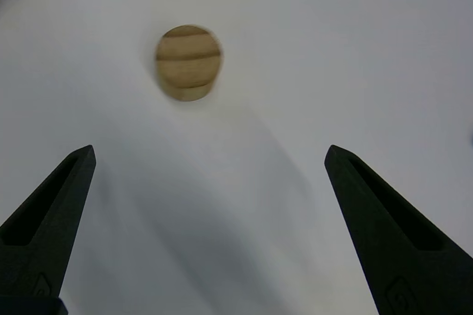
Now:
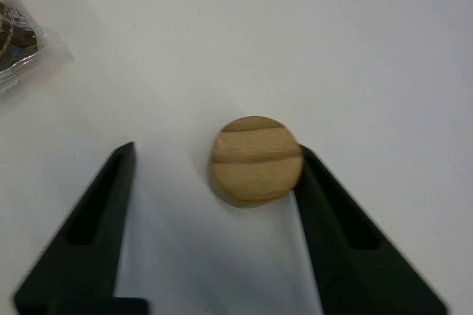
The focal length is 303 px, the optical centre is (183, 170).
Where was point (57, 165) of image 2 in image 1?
[36, 68]
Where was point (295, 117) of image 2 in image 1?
[226, 30]
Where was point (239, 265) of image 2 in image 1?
[177, 140]
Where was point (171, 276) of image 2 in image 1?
[127, 148]
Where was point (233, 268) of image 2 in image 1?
[173, 143]
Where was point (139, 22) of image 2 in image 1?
out of view
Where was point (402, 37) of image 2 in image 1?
out of view
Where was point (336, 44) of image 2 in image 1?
out of view
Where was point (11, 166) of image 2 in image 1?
out of view
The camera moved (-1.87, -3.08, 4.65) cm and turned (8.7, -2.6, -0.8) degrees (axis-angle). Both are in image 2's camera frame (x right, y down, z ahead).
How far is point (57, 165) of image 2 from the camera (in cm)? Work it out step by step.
Match in image 1: (36, 68)
Lens distortion: small
Without the rotation = (36, 68) rotated by (-8.7, 2.6, 0.8) degrees = (59, 117)
Disparity in y = 117 - 165 = -48 px
Pixels from centre = 117 - 170 = -53 px
Depth = (focal length * move down - pixels from centre * move ahead) / disparity = (303 * (-3.08) - (-53) * 4.65) / (-48) = (-933.24 - (-246.45)) / (-48) = -686.79 / (-48) = 14.3 cm
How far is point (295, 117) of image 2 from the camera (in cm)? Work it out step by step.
Match in image 1: (226, 30)
Lens distortion: small
Without the rotation = (226, 30) rotated by (-8.7, 2.6, 0.8) degrees = (239, 82)
Disparity in x = 239 - 295 = -56 px
Pixels from centre = 239 - 183 = 56 px
Depth = (focal length * move right - pixels from centre * move ahead) / disparity = (303 * (-1.87) - 56 * 4.65) / (-56) = (-566.61 - 260.4) / (-56) = -827.01 / (-56) = 14.8 cm
